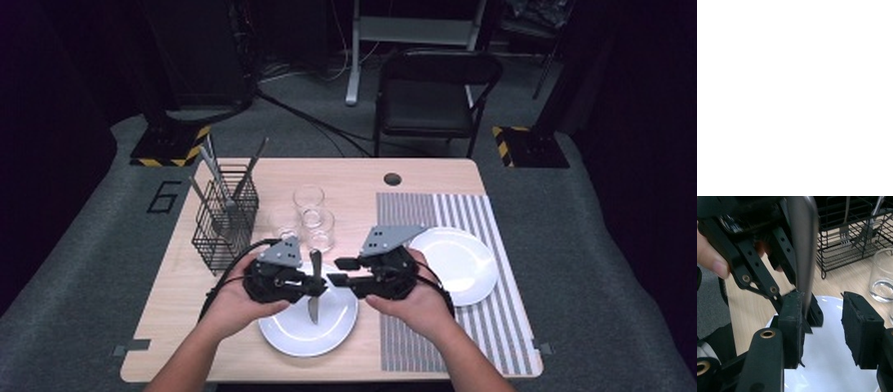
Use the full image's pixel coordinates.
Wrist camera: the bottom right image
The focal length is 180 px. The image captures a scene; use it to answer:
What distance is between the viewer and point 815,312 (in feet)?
0.492

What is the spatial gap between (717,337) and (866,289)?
1.146ft

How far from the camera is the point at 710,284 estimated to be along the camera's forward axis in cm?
139.5

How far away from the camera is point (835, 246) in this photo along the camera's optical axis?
443 mm

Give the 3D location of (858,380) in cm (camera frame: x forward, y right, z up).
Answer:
(25.6, 9.5, -12.8)

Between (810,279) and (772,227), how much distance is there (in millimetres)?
68

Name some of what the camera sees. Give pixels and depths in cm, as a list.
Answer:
- knife (803, 245): 9.7 cm

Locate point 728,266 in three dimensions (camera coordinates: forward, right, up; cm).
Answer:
(14.5, -5.3, 2.2)

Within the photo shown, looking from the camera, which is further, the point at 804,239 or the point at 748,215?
the point at 748,215

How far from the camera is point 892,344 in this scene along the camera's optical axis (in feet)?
0.195

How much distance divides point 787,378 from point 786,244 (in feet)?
0.684

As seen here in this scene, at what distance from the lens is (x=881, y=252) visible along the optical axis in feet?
1.073

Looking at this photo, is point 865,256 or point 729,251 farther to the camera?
point 865,256

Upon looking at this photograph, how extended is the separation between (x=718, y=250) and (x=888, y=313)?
0.316 meters

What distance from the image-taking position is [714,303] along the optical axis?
1.267 metres

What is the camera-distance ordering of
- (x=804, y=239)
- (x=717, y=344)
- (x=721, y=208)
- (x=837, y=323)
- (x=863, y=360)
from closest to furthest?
(x=863, y=360)
(x=804, y=239)
(x=721, y=208)
(x=837, y=323)
(x=717, y=344)

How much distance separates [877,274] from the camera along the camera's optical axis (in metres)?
0.313

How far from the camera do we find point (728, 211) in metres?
0.118
